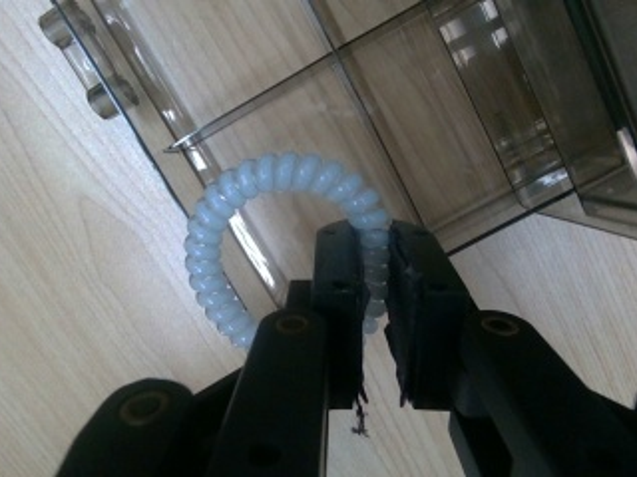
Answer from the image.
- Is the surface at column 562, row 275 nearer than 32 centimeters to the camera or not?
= Yes.
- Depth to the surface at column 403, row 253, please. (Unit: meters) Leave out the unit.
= 0.091
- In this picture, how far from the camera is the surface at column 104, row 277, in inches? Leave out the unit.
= 6.7
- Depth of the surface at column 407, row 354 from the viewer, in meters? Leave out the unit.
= 0.080
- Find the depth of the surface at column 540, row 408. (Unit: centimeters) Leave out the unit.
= 5.3
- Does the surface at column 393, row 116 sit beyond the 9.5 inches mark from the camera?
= No.
